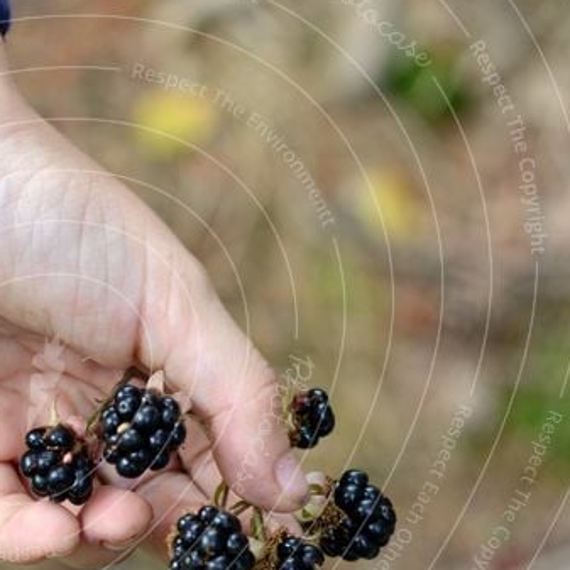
Question: What's the 3D distance the blackberry @ 141,430 to the spot at pixel 75,244? Reply in plain English.
Answer: The distance is about 4.8 cm.

Question: What's the 3D distance the spot at pixel 51,178 to the spot at pixel 163,408? Reply in plain English.
Answer: The distance is about 5.8 cm.

Question: Say the depth of the blackberry @ 141,430. Reply in plain English.
Answer: About 41.1 cm from the camera.

Question: Check whether the distance from the camera to the spot at pixel 75,244 exceeds 94 cm. Answer yes or no.
Answer: No

Question: Compute the depth of the spot at pixel 531,479 in camera coordinates. Reply in plain English.
Answer: The spot at pixel 531,479 sits about 57.0 cm away.

Question: Where along the depth axis is the spot at pixel 51,178, counting from the camera? Reply in plain English.
Answer: Somewhere near 42.9 cm.

